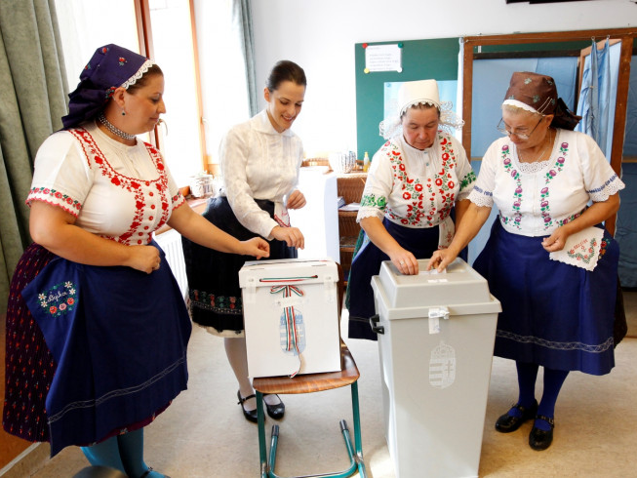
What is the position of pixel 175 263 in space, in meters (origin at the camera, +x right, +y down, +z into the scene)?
(-0.88, 0.15, 3.05)

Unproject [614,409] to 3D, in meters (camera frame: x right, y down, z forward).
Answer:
(1.37, 0.79, 2.22)

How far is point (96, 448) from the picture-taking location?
155cm

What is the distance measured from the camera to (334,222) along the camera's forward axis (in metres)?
3.57

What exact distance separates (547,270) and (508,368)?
1.02 m

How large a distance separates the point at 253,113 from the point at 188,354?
6.37ft

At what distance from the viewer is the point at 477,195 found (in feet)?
6.25

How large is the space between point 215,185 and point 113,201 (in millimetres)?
2247

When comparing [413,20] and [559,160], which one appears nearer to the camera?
[559,160]

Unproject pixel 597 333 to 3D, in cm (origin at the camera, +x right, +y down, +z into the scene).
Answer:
(102, 35, 176)

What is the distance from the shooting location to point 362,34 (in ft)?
12.5

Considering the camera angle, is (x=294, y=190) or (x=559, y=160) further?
(x=294, y=190)

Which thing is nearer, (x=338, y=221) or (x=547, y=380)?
(x=547, y=380)

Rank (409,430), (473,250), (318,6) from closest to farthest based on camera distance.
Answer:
(409,430) < (473,250) < (318,6)

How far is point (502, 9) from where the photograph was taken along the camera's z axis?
3620 millimetres

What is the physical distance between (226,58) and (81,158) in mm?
2731

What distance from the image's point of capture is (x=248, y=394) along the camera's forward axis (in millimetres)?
2268

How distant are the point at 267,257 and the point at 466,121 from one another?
149 centimetres

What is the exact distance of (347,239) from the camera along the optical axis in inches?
158

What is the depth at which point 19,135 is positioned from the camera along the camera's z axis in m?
1.74

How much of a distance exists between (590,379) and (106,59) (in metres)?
2.59

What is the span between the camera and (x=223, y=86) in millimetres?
3808

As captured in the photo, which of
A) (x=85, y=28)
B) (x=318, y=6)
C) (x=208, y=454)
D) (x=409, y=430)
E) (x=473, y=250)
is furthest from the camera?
(x=318, y=6)
